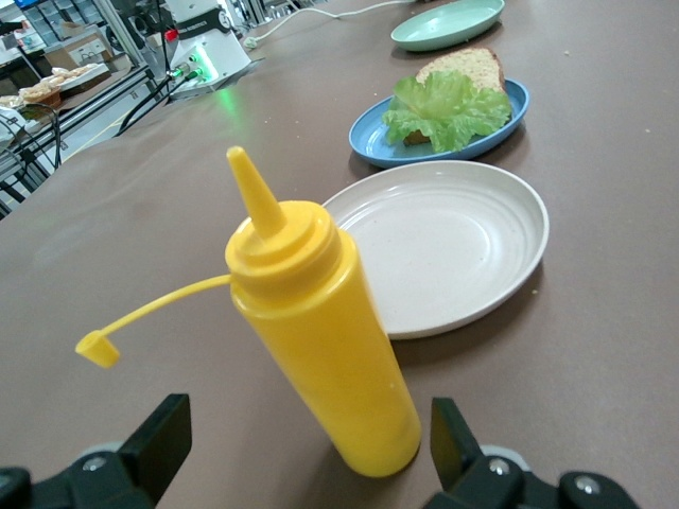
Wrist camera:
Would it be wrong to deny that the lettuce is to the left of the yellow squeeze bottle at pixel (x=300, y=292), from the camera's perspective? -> no
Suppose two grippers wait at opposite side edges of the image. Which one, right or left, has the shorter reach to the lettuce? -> right
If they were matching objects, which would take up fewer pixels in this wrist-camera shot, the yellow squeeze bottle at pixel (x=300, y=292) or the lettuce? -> the lettuce
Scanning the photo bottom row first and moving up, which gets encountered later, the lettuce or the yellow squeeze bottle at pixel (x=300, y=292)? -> the lettuce
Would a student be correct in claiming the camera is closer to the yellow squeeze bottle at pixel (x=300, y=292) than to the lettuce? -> yes
